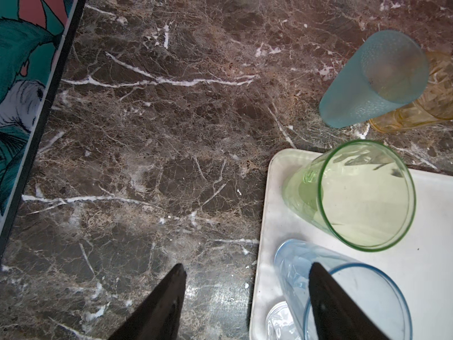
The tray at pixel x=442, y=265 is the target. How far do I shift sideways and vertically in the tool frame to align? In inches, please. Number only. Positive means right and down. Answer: (12.2, 7.0)
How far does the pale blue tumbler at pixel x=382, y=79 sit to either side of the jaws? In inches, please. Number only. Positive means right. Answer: 5.7
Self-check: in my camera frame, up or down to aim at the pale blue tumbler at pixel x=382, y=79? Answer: up
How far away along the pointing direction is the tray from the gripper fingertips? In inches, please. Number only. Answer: 5.3
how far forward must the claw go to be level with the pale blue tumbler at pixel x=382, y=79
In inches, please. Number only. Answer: 6.0
